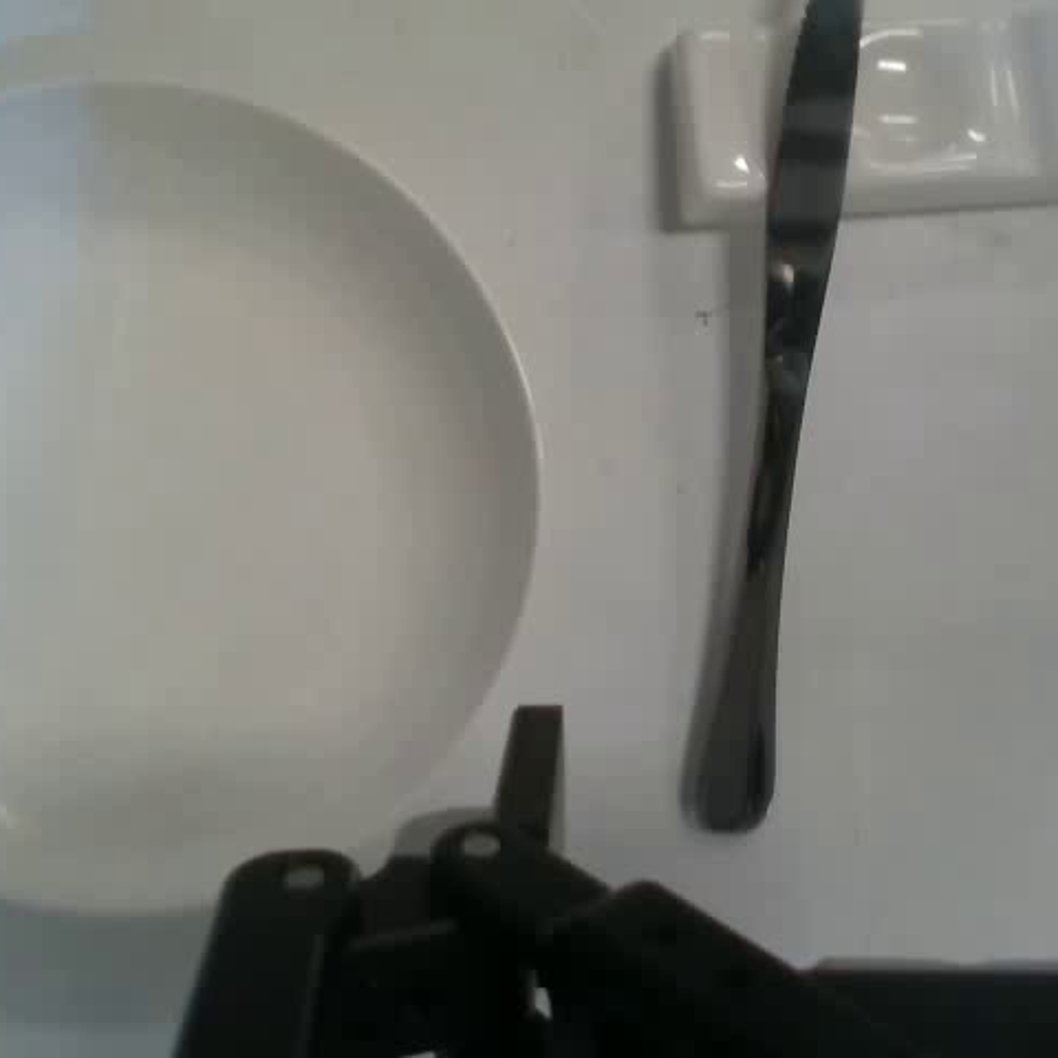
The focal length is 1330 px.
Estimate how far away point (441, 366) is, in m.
0.300
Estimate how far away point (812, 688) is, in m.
0.315
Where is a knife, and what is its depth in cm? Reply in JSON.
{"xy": [765, 554], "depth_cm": 30.7}
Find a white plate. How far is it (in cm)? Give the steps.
Position in the image: (168, 488)
Edges: (218, 100), (218, 878)
Size in the image = 878 - 100 = 778 px
Actual size: about 16.6 cm
Distance = focal length * actual size / size in the image = 1330 * 16.6 / 778 = 28.4 cm
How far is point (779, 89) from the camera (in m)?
0.302
